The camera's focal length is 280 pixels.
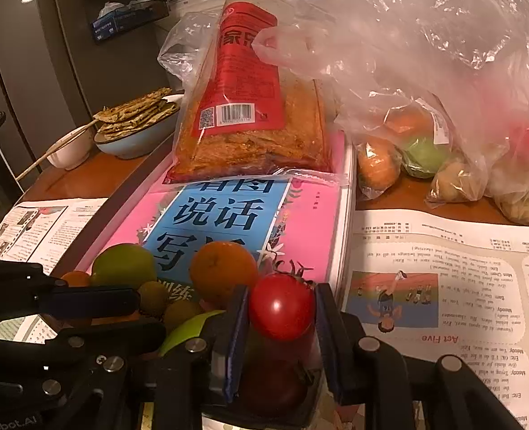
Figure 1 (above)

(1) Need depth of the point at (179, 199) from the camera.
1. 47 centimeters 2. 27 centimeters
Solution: 2
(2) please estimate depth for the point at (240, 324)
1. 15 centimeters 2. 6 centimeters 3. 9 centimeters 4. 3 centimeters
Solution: 3
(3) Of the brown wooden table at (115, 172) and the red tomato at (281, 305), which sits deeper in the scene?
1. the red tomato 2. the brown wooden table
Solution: 2
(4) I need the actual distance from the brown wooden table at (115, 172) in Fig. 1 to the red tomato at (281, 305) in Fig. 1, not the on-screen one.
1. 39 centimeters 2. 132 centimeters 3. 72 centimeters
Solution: 1
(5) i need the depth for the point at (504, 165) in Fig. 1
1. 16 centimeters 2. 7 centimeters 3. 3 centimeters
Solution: 1
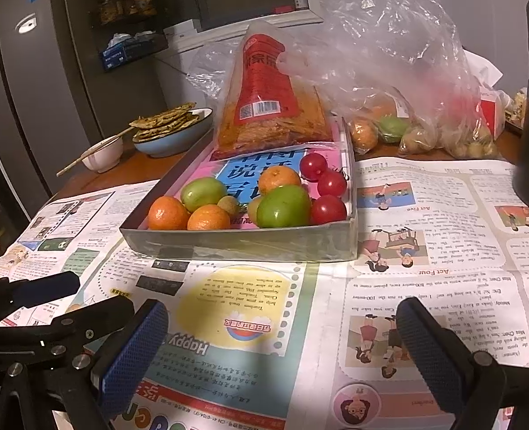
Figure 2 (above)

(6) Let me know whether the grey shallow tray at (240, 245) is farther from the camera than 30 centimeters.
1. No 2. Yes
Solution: 1
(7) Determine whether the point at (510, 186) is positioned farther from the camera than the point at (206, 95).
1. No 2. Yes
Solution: 1
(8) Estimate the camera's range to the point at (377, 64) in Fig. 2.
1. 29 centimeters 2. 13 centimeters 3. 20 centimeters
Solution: 1
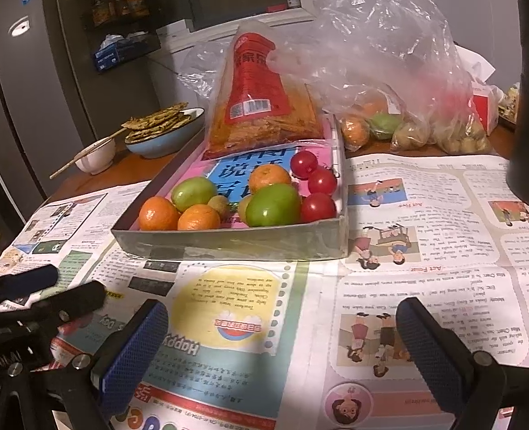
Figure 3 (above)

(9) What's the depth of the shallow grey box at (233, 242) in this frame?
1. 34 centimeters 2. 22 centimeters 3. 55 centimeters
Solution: 2
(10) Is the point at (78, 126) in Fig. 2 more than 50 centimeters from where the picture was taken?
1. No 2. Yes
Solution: 2
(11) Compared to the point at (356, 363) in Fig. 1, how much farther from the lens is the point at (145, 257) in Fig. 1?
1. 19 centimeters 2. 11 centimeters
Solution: 2
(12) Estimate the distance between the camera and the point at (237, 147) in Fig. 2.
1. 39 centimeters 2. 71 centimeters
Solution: 1
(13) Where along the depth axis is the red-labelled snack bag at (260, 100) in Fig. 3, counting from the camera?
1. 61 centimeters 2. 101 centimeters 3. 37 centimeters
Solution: 3
